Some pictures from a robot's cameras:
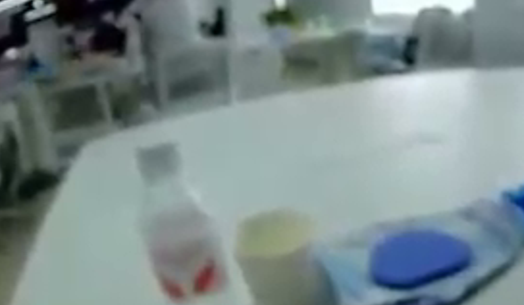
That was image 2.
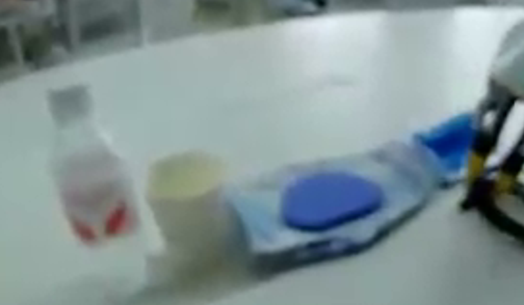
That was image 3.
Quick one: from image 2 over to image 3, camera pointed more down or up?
Down.

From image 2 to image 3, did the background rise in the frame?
Yes.

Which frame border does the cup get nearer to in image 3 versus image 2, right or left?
Left.

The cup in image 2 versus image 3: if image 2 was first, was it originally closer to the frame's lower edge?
Yes.

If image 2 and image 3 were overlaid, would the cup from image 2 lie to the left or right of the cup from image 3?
Right.

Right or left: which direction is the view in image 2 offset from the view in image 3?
Left.

